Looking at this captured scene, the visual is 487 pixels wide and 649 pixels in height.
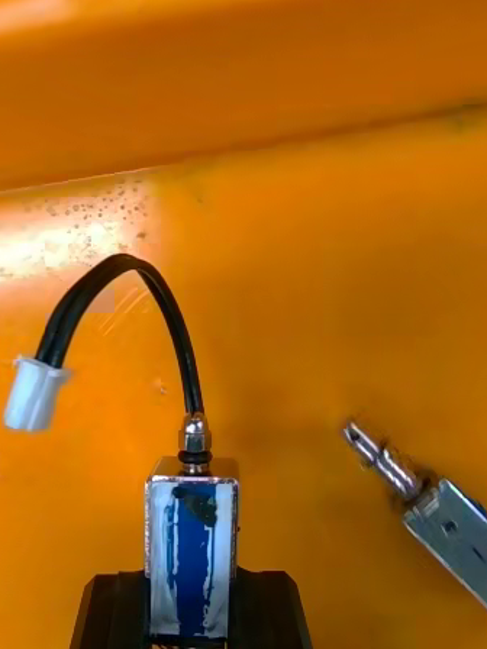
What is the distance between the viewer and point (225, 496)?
97 millimetres

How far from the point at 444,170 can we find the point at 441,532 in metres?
0.083

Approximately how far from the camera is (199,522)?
9.7cm

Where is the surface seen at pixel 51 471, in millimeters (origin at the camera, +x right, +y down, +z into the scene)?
(-47, 36, 137)

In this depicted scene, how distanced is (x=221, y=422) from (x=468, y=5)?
9.6 centimetres

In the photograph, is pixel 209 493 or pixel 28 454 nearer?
pixel 209 493

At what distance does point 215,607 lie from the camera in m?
0.097

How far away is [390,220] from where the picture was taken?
0.452 feet

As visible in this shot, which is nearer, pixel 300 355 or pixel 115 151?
pixel 115 151

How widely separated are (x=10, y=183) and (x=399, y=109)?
88 mm

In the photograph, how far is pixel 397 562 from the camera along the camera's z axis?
14.4cm

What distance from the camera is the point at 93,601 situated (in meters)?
0.093

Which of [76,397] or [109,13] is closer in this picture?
[109,13]

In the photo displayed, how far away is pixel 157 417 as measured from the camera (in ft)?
0.451

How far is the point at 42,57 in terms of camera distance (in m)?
0.073

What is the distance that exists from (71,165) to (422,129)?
81 mm

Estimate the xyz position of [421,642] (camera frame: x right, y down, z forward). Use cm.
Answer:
(4.4, 8.0, 14.6)
